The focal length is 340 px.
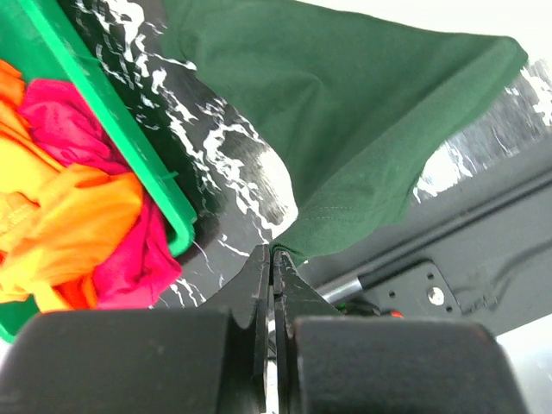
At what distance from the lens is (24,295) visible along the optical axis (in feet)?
1.00

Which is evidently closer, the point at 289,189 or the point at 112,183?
the point at 112,183

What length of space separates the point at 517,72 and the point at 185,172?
1.001 feet

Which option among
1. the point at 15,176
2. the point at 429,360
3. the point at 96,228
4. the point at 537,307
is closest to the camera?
the point at 429,360

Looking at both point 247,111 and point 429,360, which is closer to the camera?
point 429,360

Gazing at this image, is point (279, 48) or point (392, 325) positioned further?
point (279, 48)

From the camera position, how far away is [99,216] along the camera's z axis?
269 millimetres

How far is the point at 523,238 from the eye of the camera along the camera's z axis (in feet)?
1.01

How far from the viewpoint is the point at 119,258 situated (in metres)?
0.27

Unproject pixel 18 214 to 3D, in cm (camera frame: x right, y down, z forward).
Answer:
(-22.9, 0.4, 29.4)

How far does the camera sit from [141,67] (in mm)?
315

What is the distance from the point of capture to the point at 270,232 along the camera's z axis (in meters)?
0.34

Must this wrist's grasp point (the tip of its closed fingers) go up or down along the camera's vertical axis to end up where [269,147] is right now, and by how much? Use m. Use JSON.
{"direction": "up", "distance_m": 0.078}

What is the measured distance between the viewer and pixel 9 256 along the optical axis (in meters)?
0.26

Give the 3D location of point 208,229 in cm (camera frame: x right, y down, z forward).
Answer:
(-7.2, 2.0, 35.0)

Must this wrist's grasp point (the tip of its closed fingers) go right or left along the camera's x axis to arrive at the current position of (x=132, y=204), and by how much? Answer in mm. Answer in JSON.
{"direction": "left", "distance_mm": 121}

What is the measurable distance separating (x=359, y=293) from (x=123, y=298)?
0.22 meters

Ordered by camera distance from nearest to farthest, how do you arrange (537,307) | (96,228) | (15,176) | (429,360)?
(429,360) < (96,228) < (15,176) < (537,307)

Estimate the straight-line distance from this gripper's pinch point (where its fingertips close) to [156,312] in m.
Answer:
0.12

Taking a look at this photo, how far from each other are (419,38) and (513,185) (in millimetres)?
156

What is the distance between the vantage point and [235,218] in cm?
34.3

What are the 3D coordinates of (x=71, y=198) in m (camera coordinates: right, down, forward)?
(-0.162, -0.009, 0.262)

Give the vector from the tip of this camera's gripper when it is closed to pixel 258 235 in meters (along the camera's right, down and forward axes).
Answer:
(-0.017, 0.006, 0.195)

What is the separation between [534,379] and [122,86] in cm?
36.6

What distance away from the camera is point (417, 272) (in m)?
0.33

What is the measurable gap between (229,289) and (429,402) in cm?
6.9

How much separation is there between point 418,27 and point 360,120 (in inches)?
3.47
